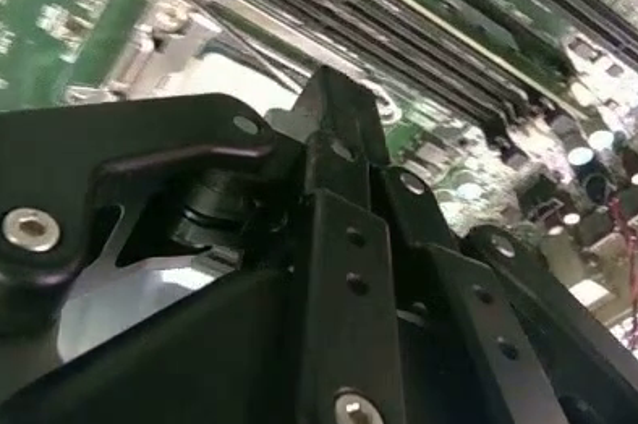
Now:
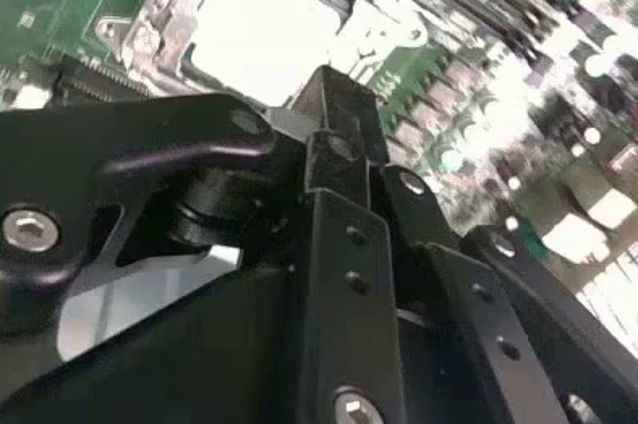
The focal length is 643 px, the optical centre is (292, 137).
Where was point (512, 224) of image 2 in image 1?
hidden
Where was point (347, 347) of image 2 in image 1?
on the gripper
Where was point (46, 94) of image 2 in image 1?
hidden
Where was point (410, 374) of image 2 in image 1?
on the gripper
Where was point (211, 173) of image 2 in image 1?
on the gripper
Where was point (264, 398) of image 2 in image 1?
on the gripper
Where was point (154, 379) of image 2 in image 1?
on the gripper
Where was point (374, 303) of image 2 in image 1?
on the gripper
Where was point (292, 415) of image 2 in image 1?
on the gripper
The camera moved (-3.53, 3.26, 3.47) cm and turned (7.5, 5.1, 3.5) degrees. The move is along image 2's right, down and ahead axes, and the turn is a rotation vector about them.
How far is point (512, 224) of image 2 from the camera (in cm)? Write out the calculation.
In image 1: hidden, so can't triangulate
Depth by eye ≈ 22.7 cm
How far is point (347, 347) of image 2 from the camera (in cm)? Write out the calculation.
In image 1: it moves with the camera, so can't triangulate
Depth by eye ≈ 7.1 cm
